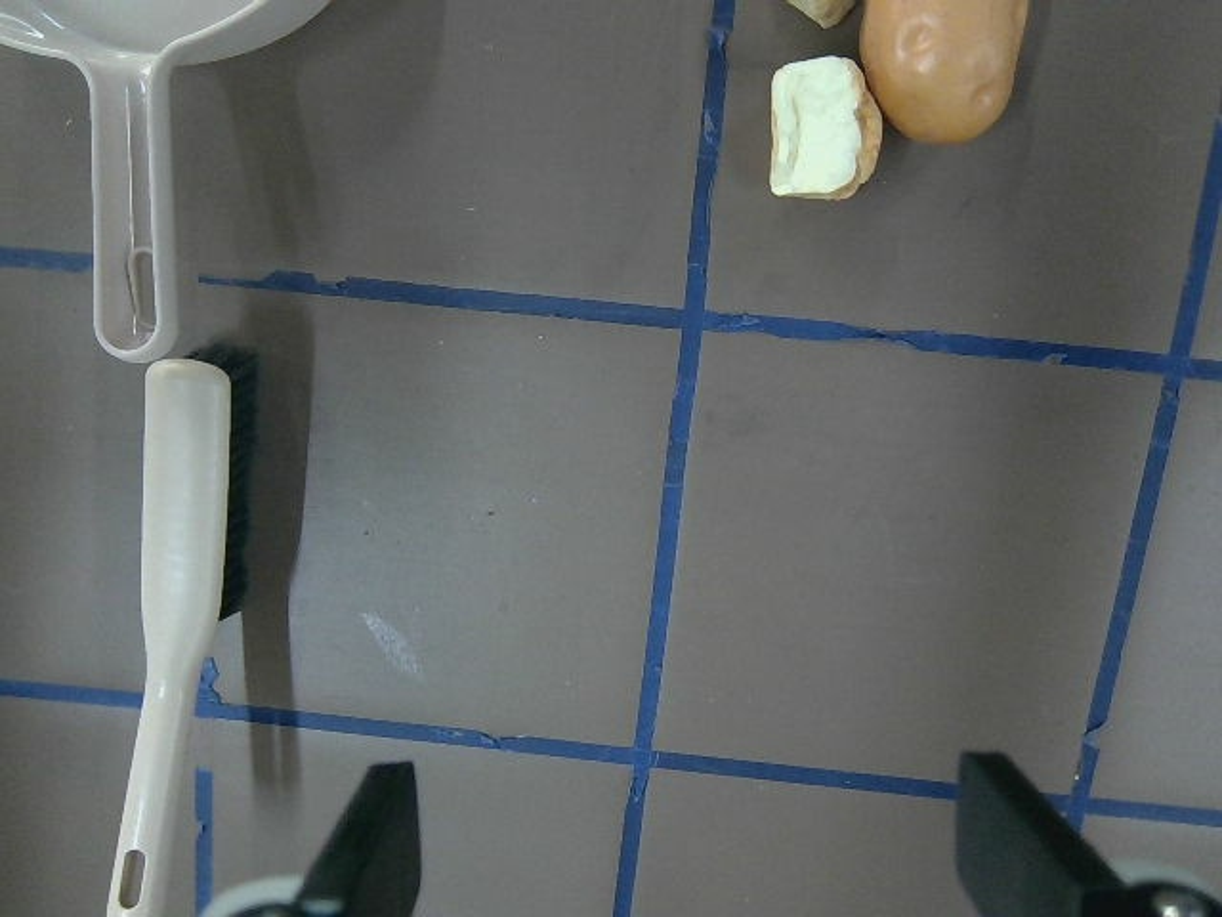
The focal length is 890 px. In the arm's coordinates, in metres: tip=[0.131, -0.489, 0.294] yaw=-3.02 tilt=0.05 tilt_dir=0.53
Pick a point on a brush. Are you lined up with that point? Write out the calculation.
Brush: pixel (197, 396)
Spot straight below the gripper: (668, 493)
Gap right in the picture ≈ -0.213 m
Gap up in the picture ≈ 0.058 m
Picture right, in the arm's axes = (cos(yaw), sin(yaw)) = (cos(-3.02), sin(-3.02)) = (-0.993, -0.121)
Picture up, in the arm's axes = (-sin(yaw), cos(yaw)) = (0.121, -0.993)
Move = gap right × picture right + gap up × picture up = -0.213 × (-0.993, -0.121) + 0.058 × (0.121, -0.993) = (0.219, -0.032) m
Target = tip + move = (0.131, -0.489) + (0.219, -0.032) = (0.350, -0.521) m
Length of the move = √(0.219² + (-0.032)²) = 0.221 m
Lined up (within 0.02 m)? 0.221 ≥ 0.02, so no
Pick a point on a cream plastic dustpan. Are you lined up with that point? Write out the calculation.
Cream plastic dustpan: pixel (128, 191)
Spot straight below the gripper: (668, 493)
Gap right in the picture ≈ -0.221 m
Gap up in the picture ≈ 0.145 m
Picture right, in the arm's axes = (cos(yaw), sin(yaw)) = (cos(-3.02), sin(-3.02)) = (-0.993, -0.121)
Picture up, in the arm's axes = (-sin(yaw), cos(yaw)) = (0.121, -0.993)
Move = gap right × picture right + gap up × picture up = -0.221 × (-0.993, -0.121) + 0.145 × (0.121, -0.993) = (0.237, -0.117) m
Target = tip + move = (0.131, -0.489) + (0.237, -0.117) = (0.368, -0.606) m
Length of the move = √(0.237² + (-0.117)²) = 0.264 m
Lined up (within 0.02 m)? 0.264 ≥ 0.02, so no
